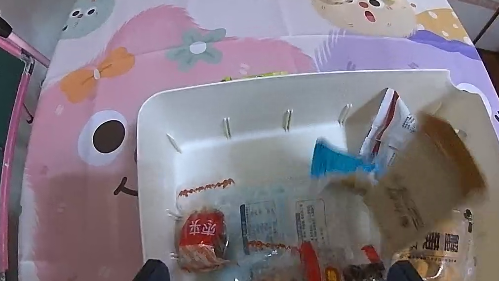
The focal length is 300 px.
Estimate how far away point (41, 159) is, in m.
0.285
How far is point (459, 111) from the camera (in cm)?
26.9
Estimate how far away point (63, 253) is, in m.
0.257
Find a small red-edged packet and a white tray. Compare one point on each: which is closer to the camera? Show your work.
Small red-edged packet: at (203, 241), depth ≈ 22.5 cm
White tray: at (206, 134), depth ≈ 28.4 cm
Compare the depths: 22.5 < 28.4
Closer to the camera: small red-edged packet
